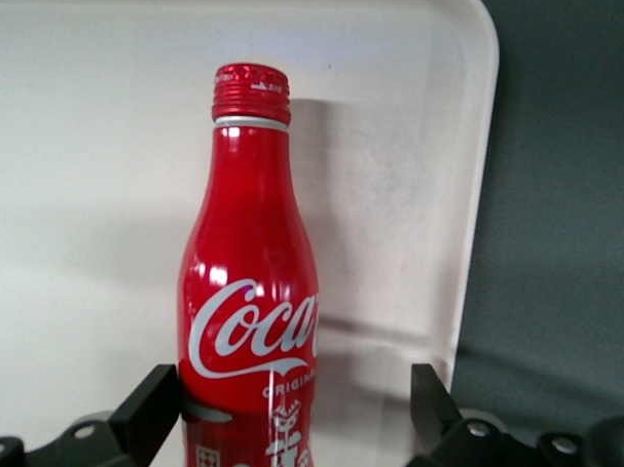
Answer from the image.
Prompt: How far into the scene is point column 543, row 146, counting from the camera? Use metres. Digits only.
Response: 0.16

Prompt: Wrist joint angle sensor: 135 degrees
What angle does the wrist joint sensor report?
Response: 135 degrees

Prompt: Where along the depth axis is point column 259, row 12, counting from the camera? Use metres. Digits only.
Response: 0.18

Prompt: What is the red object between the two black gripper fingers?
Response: A Coca-Cola bottle

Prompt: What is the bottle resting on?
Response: The bottle is on a white tray.

Prompt: Can you tell me whether point column 483, row 65 or point column 157, row 138 is closer to the camera?
Response: point column 483, row 65

Prompt: Depth order question: does the bottle seen at column 251, row 327 come after the tray seen at column 413, row 173 going away from the camera? Reply YES or NO.
Response: NO

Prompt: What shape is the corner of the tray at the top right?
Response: Rounded

